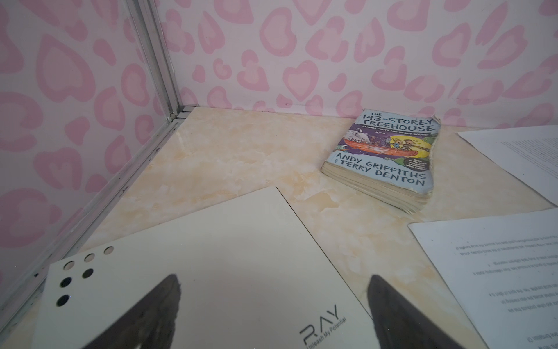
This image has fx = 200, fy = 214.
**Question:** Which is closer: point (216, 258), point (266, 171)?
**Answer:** point (216, 258)

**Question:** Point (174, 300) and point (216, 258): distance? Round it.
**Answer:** 5 inches

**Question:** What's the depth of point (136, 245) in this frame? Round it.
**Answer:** 8 inches

